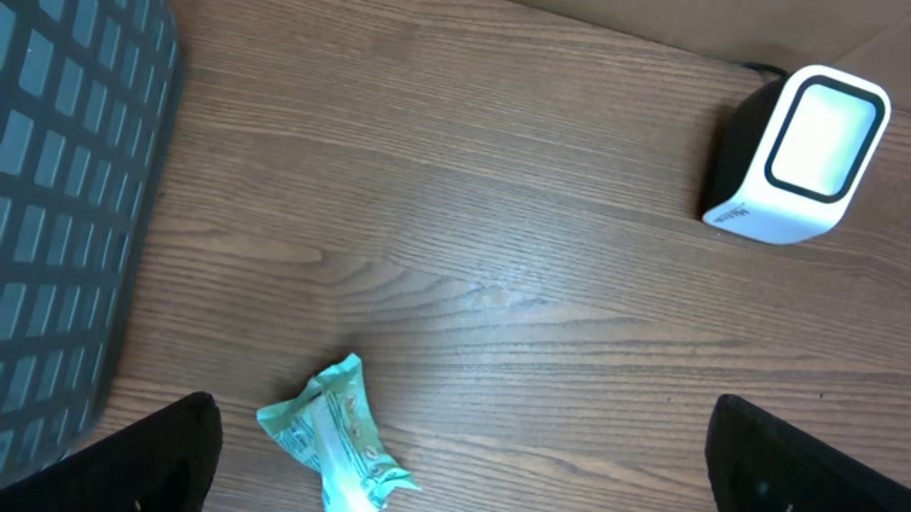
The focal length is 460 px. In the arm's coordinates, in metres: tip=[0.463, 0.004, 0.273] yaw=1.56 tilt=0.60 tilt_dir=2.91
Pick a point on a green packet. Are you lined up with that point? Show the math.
Green packet: at (320, 425)
Spot straight below the gripper: (404, 343)
Error right in the image: about -0.056 m
Error up in the image: about -0.053 m
Image right, in the arm's axes = (cos(yaw), sin(yaw)) = (cos(1.56), sin(1.56)) = (0.011, 1.000)
Image up, in the arm's axes = (-sin(yaw), cos(yaw)) = (-1.000, 0.011)
Move = error right * image right + error up * image up = -0.056 * (0.011, 1.000) + (-0.053) * (-1.000, 0.011) = (0.052, -0.057) m
New position = tip + move = (0.463, 0.004) + (0.052, -0.057) = (0.515, -0.053) m
Distance to move = sqrt(0.052^2 + (-0.057)^2) = 0.077 m
Lined up (within 0.02 m)? 0.077 >= 0.02, so no
